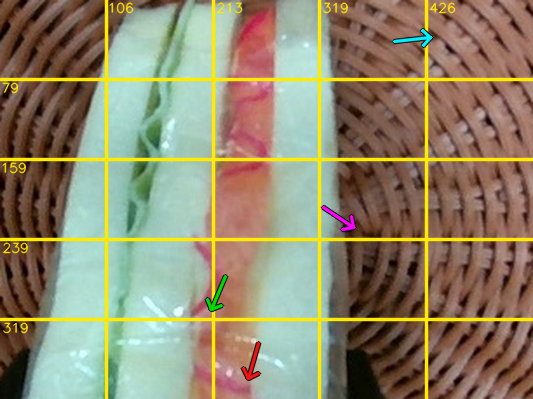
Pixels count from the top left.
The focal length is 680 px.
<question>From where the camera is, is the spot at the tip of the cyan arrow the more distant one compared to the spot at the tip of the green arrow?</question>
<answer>Yes</answer>
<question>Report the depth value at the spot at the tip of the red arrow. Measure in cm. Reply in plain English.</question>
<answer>About 10.4 centimetres.</answer>
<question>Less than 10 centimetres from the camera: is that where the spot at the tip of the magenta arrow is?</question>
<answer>No</answer>
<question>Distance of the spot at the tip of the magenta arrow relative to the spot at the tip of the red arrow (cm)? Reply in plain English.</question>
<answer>Looks like 8.0 centimetres.</answer>
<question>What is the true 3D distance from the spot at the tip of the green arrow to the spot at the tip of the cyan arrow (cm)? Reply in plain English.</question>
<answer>I'd say 9.4 centimetres.</answer>
